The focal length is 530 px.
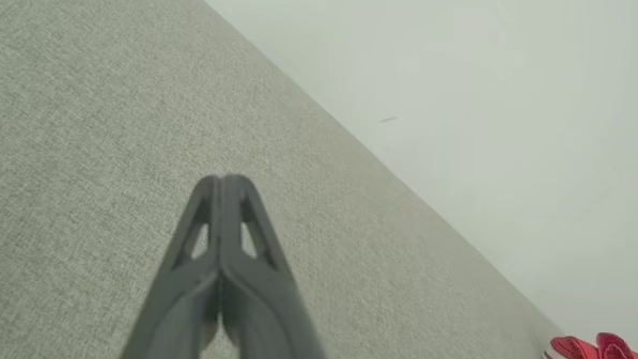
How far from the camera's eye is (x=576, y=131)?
700 millimetres

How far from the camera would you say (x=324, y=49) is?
0.60 m

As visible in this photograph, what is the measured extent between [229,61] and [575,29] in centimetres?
42.6

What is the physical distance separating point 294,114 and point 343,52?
0.23 meters

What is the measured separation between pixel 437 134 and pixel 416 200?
0.626 feet

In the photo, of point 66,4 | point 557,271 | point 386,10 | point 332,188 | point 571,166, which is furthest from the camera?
point 557,271

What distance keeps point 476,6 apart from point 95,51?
1.497 feet

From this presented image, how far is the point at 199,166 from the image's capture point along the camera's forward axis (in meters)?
0.26

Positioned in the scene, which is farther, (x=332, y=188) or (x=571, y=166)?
(x=571, y=166)

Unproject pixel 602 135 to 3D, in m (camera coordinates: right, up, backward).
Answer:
(0.339, 0.056, -0.704)

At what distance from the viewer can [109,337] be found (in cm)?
17.5

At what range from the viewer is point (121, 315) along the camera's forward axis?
0.18 m

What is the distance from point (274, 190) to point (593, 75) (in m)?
0.50

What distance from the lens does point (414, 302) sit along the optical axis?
35.8 cm

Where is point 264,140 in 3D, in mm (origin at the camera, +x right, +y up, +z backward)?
(-34, 24, -324)

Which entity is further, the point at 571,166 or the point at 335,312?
the point at 571,166

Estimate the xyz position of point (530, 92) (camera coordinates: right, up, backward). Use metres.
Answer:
(0.242, 0.104, -0.659)

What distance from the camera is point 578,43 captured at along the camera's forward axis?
62.2cm

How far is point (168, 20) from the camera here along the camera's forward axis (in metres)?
0.32

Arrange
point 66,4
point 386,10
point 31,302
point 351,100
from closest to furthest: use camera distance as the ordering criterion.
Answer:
point 31,302, point 66,4, point 386,10, point 351,100

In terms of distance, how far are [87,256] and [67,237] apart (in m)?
0.01

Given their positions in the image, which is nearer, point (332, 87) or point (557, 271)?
point (332, 87)

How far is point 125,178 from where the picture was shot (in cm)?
21.3
